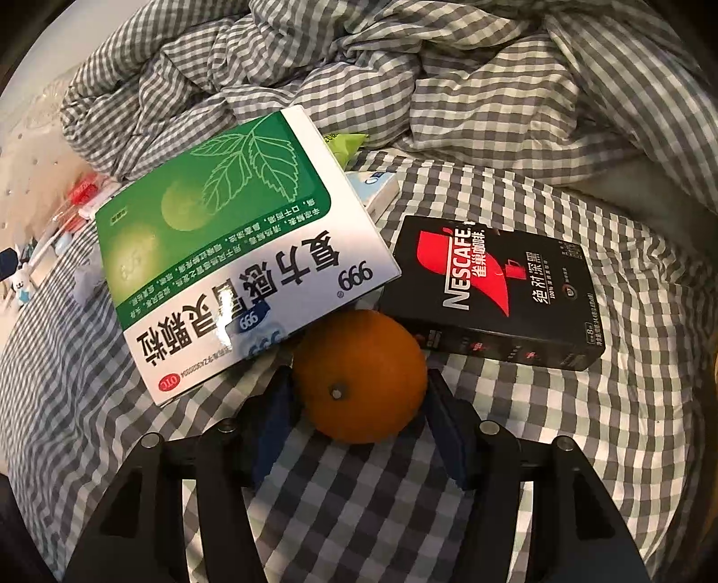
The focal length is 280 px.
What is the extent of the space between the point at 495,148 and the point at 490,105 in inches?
1.61

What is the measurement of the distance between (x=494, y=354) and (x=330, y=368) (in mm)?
80

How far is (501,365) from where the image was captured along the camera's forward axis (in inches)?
4.80

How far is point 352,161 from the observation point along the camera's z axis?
24.5cm

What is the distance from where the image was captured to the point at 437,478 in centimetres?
9.5

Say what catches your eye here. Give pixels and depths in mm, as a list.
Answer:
- small pale blue packet (377, 188): 185 mm
- black Nescafe box (489, 286): 124 mm
- orange (359, 381): 90 mm

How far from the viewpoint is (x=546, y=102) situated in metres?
0.147

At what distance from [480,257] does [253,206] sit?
11.2 centimetres

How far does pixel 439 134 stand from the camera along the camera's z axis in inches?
8.68

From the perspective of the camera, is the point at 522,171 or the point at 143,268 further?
the point at 522,171

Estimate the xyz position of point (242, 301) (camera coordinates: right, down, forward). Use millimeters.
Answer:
(-32, 0, 71)

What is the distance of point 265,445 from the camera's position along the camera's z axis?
7.3 centimetres

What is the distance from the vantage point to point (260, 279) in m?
0.073

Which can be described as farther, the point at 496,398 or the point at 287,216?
the point at 496,398

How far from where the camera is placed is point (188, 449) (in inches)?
2.57

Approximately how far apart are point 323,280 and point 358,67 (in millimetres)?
267

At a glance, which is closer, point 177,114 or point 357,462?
point 357,462

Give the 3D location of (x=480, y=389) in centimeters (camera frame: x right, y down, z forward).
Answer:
(5.7, 4.1, 11.6)
